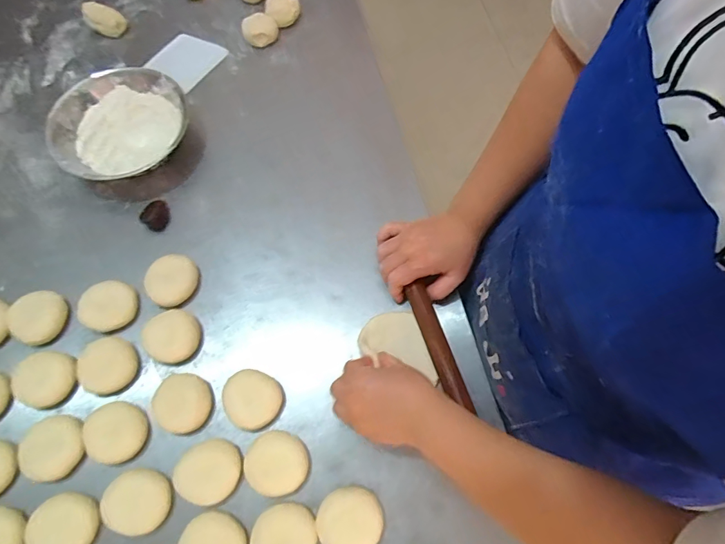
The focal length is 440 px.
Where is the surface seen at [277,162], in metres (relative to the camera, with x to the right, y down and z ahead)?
(-0.128, -0.166, 0.661)

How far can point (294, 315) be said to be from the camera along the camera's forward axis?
554 mm

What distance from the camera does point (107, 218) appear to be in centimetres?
62.4

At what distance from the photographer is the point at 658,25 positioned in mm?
197

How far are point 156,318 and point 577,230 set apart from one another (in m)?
0.485

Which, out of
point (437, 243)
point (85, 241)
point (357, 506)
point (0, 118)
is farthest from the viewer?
point (0, 118)

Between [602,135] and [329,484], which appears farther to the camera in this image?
[329,484]

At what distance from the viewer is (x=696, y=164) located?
0.609ft

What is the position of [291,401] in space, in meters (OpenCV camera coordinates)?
(-0.084, 0.153, 0.516)

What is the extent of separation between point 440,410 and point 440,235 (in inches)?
8.23

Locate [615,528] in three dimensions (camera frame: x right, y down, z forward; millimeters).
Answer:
(166, 168, 286)

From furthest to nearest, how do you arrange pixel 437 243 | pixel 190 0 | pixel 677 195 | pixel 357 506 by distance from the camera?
1. pixel 190 0
2. pixel 437 243
3. pixel 357 506
4. pixel 677 195

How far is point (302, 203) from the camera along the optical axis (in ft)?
2.085

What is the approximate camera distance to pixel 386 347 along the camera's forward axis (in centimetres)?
53.4

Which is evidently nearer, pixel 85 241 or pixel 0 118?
pixel 85 241

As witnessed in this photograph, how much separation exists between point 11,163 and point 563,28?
74.4 cm

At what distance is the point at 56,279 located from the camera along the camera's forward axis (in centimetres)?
58.0

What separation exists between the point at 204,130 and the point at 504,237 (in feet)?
1.505

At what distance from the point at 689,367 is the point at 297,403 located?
41.2 cm

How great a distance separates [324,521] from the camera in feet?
1.501

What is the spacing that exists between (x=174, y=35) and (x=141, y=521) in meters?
0.735

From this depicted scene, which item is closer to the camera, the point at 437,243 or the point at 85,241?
the point at 437,243

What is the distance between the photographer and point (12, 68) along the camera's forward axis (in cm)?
72.1
